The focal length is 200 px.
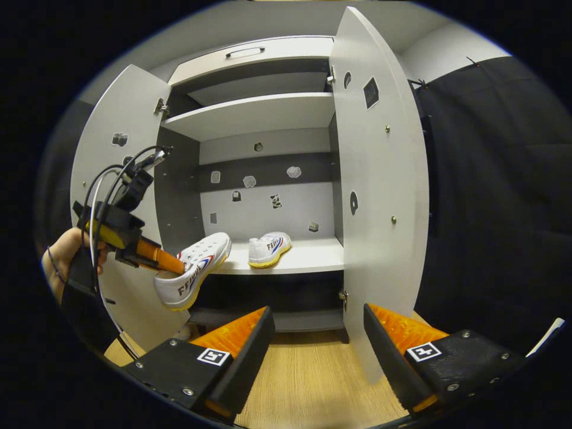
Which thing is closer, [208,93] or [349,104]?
[349,104]

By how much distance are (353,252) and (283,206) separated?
0.417m

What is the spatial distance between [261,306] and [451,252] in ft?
2.915

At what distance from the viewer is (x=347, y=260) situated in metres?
0.363

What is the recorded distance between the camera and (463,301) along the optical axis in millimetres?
507

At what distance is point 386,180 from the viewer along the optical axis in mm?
165

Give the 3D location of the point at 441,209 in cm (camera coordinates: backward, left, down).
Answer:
(-67.0, -72.5, -3.4)

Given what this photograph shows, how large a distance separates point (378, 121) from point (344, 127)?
0.157m

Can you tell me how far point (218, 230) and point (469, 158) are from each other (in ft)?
3.756

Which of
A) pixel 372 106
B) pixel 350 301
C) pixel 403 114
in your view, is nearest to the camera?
pixel 403 114

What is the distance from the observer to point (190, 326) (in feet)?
1.645

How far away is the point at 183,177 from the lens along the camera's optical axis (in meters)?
0.582

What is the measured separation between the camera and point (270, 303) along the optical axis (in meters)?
0.572

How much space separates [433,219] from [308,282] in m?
0.664

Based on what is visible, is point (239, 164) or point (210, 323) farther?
point (239, 164)

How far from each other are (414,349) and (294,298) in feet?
1.962

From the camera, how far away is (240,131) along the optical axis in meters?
0.633

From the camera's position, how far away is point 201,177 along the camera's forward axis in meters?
0.688

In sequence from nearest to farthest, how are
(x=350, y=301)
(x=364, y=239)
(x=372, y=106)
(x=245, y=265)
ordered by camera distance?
1. (x=372, y=106)
2. (x=364, y=239)
3. (x=350, y=301)
4. (x=245, y=265)

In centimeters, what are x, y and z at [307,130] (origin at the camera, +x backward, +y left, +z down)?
(-64.9, -6.9, -35.8)

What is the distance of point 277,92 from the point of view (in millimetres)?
589

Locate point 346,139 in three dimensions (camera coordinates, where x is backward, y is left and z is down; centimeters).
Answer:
(-29.6, -10.1, -15.1)
